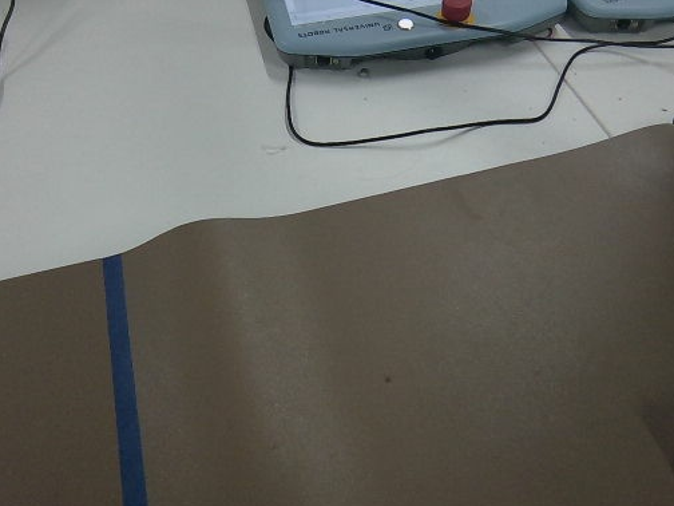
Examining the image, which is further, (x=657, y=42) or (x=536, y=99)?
(x=657, y=42)

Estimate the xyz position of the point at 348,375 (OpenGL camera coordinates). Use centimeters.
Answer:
(0.5, -5.8, -29.5)

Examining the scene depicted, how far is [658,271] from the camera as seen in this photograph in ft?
1.074

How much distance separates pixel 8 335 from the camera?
1.033 ft

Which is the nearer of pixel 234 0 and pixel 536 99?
pixel 536 99

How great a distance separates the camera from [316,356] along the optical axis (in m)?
0.302

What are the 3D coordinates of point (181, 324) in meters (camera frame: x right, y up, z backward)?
(-0.078, -0.036, -0.316)

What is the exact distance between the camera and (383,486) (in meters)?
0.261

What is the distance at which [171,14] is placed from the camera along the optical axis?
689mm

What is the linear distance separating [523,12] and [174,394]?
51.8cm

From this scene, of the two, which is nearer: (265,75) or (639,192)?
(639,192)

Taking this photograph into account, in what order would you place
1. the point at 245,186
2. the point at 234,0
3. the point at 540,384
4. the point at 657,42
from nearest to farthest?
1. the point at 540,384
2. the point at 245,186
3. the point at 657,42
4. the point at 234,0

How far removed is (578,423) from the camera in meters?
0.275

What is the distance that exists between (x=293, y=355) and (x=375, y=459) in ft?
0.214

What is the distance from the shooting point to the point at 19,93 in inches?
24.06

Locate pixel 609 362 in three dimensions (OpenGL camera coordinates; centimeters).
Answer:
(13.2, -5.3, -29.5)

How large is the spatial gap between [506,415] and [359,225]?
133mm

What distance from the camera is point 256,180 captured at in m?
0.530

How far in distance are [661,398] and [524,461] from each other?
0.075 m

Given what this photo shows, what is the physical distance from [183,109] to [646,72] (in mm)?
447

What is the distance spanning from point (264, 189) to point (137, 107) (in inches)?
6.49

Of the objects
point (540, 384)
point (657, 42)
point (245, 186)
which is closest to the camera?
point (540, 384)

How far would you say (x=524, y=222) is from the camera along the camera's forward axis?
1.151ft
